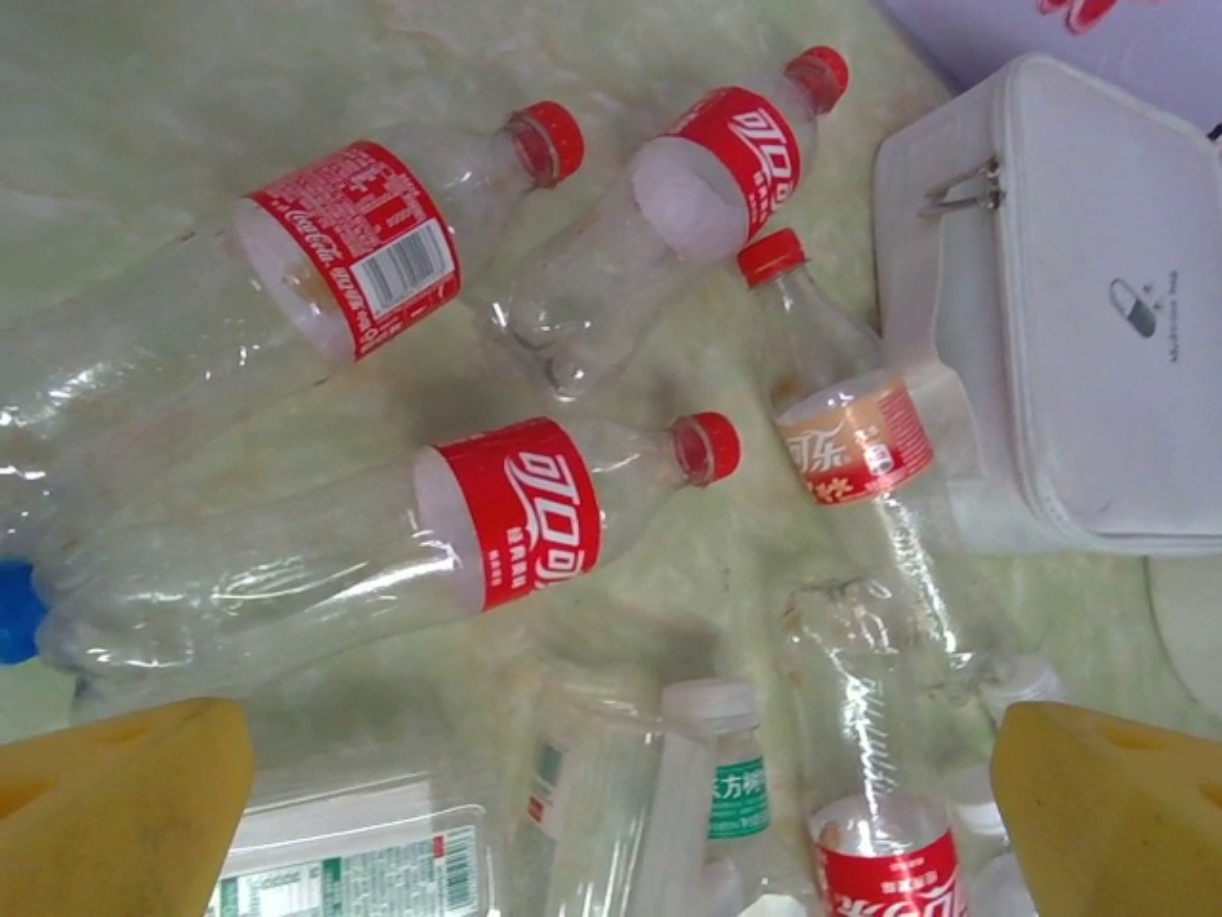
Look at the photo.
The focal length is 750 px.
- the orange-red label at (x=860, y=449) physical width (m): 0.059
